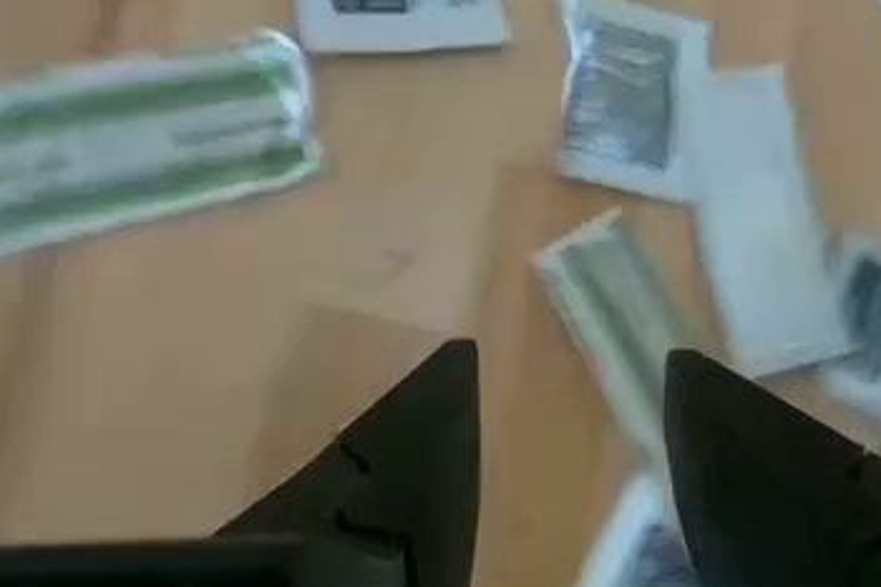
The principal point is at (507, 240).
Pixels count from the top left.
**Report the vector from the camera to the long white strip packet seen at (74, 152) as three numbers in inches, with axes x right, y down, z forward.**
[-4.0, -0.8, 7.5]

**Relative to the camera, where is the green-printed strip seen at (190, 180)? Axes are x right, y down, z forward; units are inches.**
[-3.0, -0.6, 7.7]

